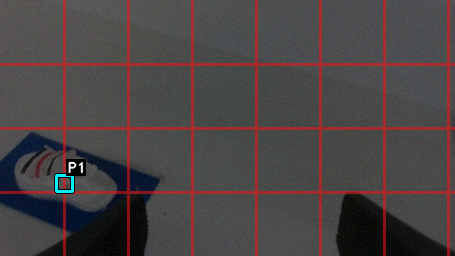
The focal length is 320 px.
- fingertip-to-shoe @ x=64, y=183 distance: 0.30 meters
